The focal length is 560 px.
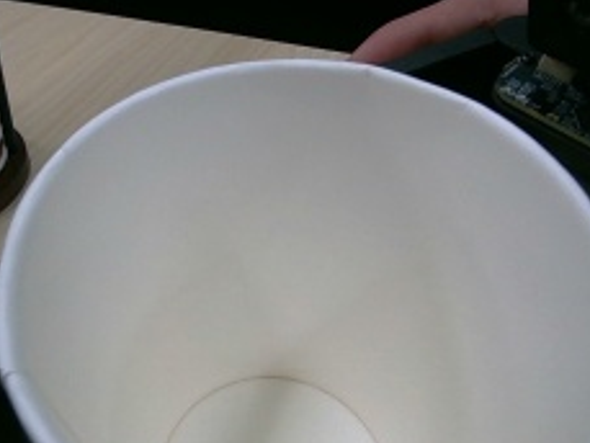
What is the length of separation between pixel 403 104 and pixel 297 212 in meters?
0.03

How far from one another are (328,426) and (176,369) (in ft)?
0.11

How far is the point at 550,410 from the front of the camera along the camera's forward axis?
69 millimetres

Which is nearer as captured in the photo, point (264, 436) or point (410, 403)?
point (410, 403)

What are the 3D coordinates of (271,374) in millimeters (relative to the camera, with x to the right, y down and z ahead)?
(-5, 34, 126)

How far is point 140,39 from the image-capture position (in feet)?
1.40

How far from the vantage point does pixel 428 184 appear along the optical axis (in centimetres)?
8.5

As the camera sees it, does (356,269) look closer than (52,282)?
No

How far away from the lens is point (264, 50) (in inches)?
16.50

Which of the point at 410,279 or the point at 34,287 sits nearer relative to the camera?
the point at 34,287

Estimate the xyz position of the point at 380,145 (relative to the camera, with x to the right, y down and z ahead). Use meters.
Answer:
(0.013, -0.012, 0.086)

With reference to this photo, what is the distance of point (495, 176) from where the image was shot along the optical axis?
0.08 metres

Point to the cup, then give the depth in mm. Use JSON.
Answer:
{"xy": [313, 282], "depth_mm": 101}

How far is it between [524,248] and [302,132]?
0.04m

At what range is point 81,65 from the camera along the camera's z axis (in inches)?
15.54

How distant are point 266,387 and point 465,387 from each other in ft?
0.17

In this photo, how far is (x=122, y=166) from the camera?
7.9cm

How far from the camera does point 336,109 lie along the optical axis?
0.08 m
